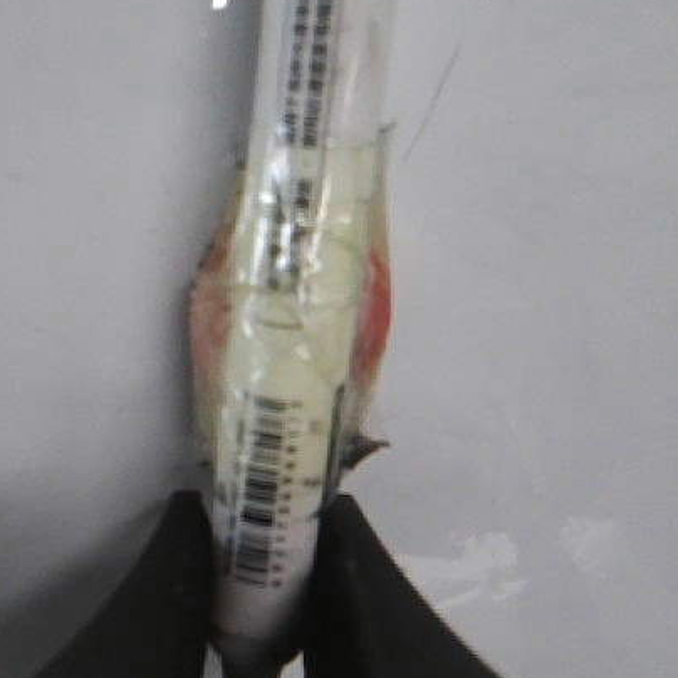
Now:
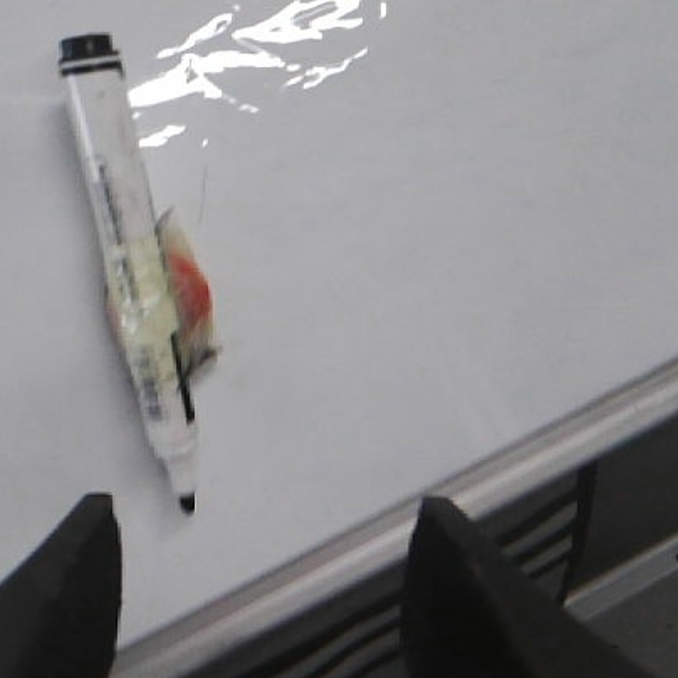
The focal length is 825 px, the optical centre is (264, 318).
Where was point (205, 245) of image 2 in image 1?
[409, 208]
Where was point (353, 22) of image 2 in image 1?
out of view
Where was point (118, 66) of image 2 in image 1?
out of view
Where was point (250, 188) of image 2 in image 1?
[532, 119]
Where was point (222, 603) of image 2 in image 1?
out of view
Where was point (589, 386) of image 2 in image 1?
out of view
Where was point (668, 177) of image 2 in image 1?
out of view
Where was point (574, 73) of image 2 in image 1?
out of view
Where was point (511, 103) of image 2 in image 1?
out of view
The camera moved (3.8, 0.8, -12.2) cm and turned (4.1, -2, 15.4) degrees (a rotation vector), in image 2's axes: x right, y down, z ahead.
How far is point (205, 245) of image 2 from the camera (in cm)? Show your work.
In image 1: (409, 208)
Lens distortion: small
Corrected for the turn = (409, 208) rotated by (-4.1, 2, -15.4) degrees = (411, 228)
Parallax in x = 411 - 205 = 206 px
Pixels from centre = 411 - 264 = 147 px
Depth = (focal length * move right - pixels from centre * move ahead) / parallax = (825 * 3.8 - 147 * (-12.2)) / 206 = (3135 - (-1793.4)) / 206 = 4928.4 / 206 = 23.9 cm
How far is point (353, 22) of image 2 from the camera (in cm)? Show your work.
In image 1: out of view, so can't triangulate
Depth by eye ≈ 23.7 cm
